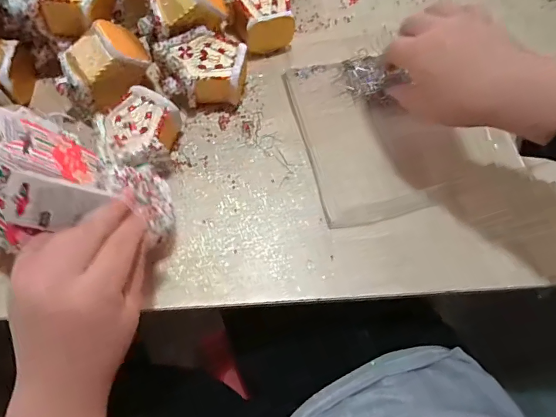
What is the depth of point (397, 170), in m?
0.399
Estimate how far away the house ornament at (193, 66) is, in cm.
39.8
